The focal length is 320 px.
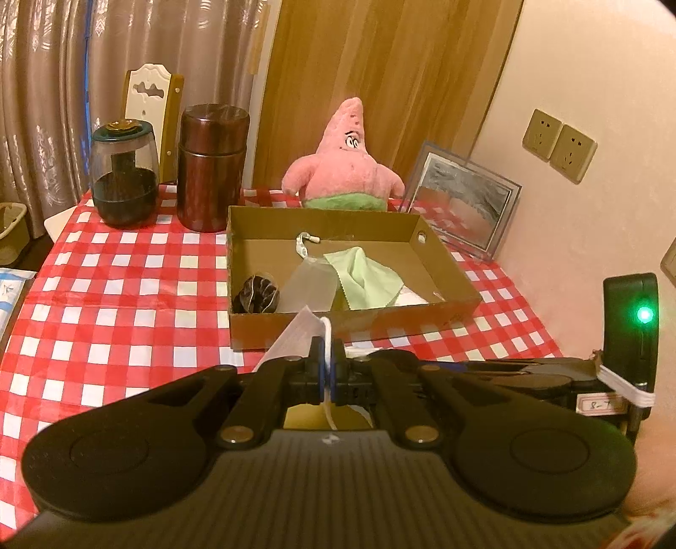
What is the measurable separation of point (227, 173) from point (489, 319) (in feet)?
1.587

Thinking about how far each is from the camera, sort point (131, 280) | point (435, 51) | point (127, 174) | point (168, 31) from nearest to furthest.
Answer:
1. point (131, 280)
2. point (127, 174)
3. point (435, 51)
4. point (168, 31)

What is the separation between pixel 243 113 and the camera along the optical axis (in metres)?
0.429

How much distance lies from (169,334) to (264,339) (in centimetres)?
11.8

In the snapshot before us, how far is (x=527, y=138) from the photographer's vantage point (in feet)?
1.703

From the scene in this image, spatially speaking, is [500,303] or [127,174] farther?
[500,303]

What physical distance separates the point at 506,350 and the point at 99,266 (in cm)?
63.1

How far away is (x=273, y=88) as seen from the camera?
0.503 meters

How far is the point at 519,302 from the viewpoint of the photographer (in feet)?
1.731

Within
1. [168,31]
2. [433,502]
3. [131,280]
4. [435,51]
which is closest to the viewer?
[433,502]

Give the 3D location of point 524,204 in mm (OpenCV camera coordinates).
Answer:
(398, -130, 551)

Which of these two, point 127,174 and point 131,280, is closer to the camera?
point 131,280

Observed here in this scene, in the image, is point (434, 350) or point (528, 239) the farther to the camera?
point (528, 239)

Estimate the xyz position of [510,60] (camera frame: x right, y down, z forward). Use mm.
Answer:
(412, -476, 517)

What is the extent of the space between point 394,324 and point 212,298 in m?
0.237

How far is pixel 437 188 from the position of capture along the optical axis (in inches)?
22.99

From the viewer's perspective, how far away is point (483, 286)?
0.542 meters

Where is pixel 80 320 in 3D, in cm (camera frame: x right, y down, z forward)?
(-31.5, 6.7, 30.2)

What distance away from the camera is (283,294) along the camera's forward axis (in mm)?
389

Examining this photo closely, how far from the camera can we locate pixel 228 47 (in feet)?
3.419

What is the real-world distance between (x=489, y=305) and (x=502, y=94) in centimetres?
48.4

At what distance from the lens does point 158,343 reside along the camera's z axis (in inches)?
12.62

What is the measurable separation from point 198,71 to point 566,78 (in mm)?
1309
